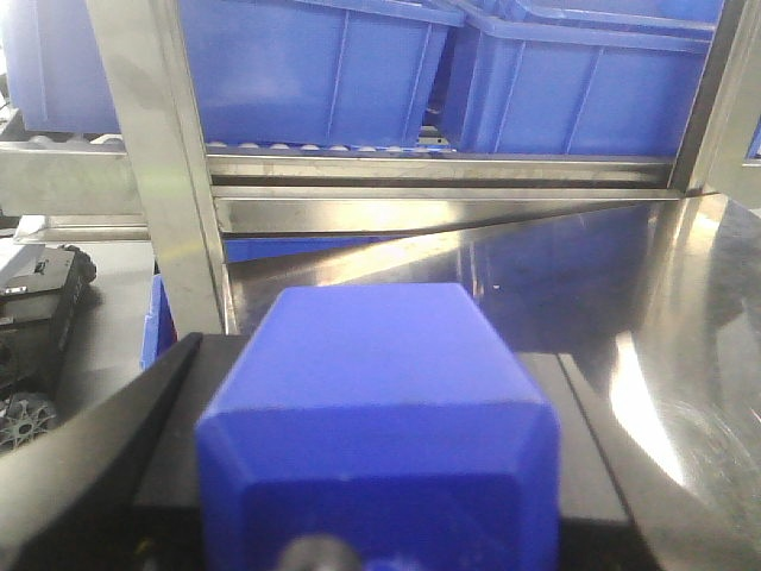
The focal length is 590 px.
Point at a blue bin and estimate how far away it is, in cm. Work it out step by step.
Location: (535, 88)
Edges: (562, 153), (582, 29)
Size in the image = √((582 − 562)² + (153 − 29)²) = 126 px
Actual size ≈ 14.5 cm
Depth = focal length × actual size ÷ size in the image = 590 × 14.5 ÷ 126 = 67.9 cm
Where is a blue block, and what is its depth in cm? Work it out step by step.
Location: (376, 421)
Edges: (197, 427), (558, 427)
Size in the image = 558 − 197 = 361 px
Actual size ≈ 4.1 cm
Depth = focal length × actual size ÷ size in the image = 590 × 4.1 ÷ 361 = 6.7 cm
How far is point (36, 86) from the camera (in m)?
0.546
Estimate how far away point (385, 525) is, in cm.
6.5
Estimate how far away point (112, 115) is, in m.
0.568
